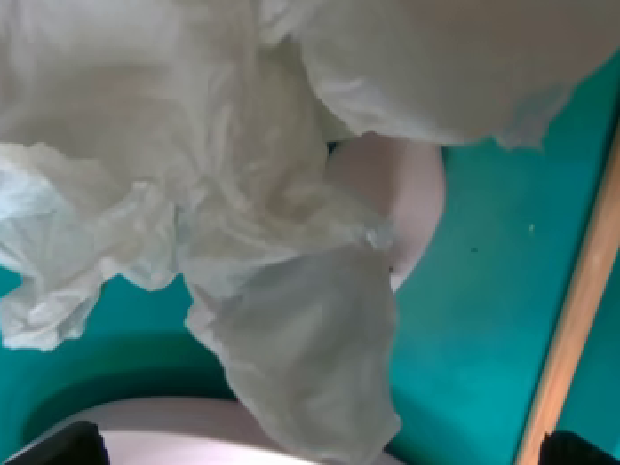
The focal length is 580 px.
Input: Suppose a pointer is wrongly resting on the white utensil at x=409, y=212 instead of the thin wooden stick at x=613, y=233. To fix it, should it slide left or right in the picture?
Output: right
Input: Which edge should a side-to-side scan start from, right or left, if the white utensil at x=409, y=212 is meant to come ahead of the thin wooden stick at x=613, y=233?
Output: left
